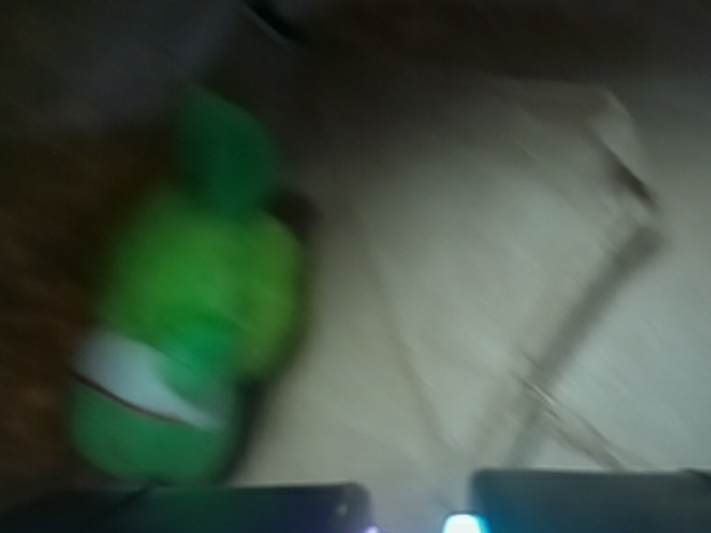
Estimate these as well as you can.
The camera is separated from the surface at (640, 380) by 9.9cm.
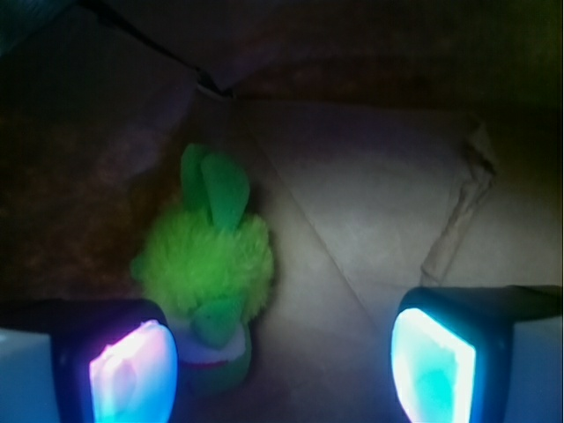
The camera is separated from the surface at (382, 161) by 9.4cm.
